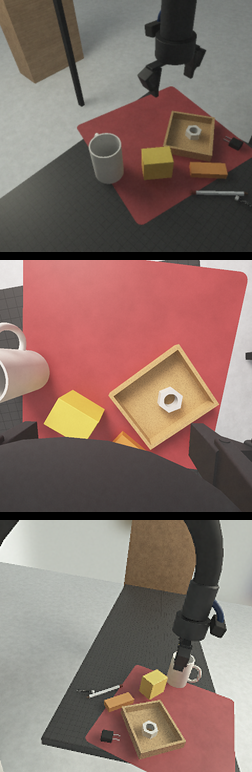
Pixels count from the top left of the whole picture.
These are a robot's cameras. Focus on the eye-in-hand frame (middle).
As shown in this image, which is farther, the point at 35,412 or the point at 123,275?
the point at 35,412

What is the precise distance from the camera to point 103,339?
0.297m

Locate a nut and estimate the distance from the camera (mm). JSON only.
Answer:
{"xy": [172, 405], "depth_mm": 301}

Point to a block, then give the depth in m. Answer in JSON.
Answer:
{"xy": [74, 416], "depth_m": 0.253}

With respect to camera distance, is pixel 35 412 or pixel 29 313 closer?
pixel 29 313

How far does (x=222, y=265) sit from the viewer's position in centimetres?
110.8

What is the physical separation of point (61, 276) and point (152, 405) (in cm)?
27.6

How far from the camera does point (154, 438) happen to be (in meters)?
0.315

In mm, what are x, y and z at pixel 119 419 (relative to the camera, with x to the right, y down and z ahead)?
(-13, 66, 322)

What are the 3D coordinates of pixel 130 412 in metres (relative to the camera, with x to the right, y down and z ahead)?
(0.008, 0.052, 0.317)

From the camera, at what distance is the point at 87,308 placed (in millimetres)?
289

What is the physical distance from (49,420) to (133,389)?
0.497ft

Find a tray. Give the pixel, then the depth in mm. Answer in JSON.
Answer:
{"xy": [146, 395], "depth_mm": 310}

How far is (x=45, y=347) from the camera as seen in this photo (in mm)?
301

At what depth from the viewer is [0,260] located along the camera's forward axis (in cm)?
112.7

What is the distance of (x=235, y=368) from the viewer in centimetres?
122.4

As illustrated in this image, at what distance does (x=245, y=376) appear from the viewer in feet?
4.044

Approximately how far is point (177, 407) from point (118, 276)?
247mm

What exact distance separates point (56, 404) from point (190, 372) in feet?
0.757
